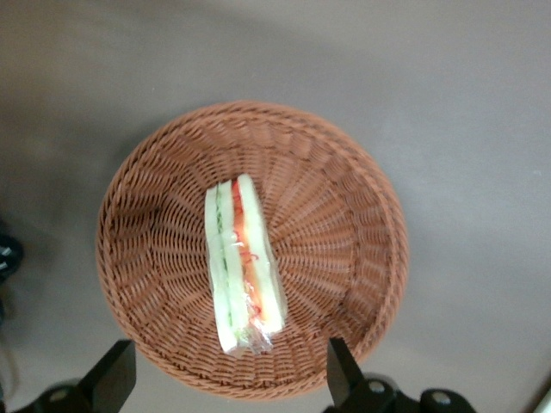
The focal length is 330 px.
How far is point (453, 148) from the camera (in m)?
0.339
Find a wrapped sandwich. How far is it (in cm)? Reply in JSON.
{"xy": [243, 268], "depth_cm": 27.0}
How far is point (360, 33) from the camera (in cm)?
32.4
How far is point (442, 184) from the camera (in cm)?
34.6
